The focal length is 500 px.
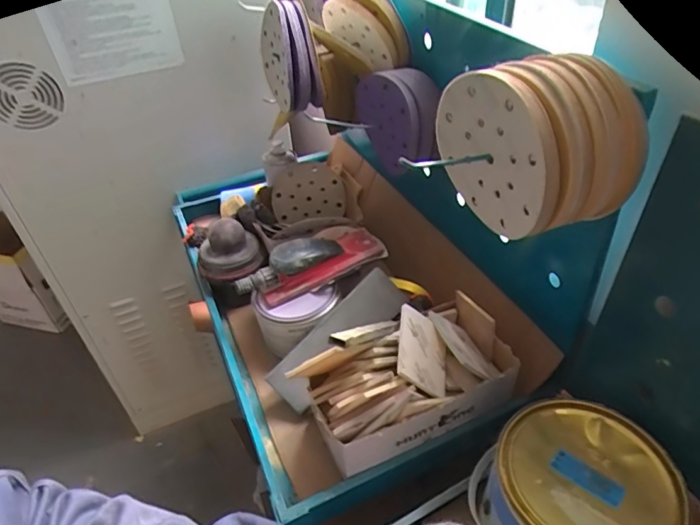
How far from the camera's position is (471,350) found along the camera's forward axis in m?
0.635

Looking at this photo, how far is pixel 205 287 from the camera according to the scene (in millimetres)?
837

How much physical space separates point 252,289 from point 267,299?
0.027 m

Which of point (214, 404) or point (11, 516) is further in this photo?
point (214, 404)

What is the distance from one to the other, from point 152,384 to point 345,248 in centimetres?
93.2

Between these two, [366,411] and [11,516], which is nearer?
[11,516]

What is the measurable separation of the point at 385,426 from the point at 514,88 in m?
0.369

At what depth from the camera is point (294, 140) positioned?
1.033m

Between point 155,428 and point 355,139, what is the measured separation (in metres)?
1.048

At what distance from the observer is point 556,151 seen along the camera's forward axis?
361 millimetres

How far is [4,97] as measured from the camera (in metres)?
1.072

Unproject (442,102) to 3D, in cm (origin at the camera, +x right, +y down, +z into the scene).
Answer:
(8.3, -14.3, 44.5)

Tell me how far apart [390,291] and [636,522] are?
397 mm

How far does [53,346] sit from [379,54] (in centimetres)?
128.2

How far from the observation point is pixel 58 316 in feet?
5.870

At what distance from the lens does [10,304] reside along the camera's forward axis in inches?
73.02

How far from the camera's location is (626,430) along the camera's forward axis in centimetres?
47.0

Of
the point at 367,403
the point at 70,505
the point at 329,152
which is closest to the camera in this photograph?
the point at 70,505

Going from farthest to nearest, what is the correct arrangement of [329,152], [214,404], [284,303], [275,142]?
[214,404], [329,152], [275,142], [284,303]

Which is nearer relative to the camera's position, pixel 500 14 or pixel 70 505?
pixel 70 505

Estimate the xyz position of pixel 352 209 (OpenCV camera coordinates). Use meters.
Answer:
(0.005, -0.088, 0.829)

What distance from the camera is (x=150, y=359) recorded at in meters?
1.361

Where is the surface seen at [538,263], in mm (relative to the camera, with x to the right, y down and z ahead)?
(274, 1, 723)
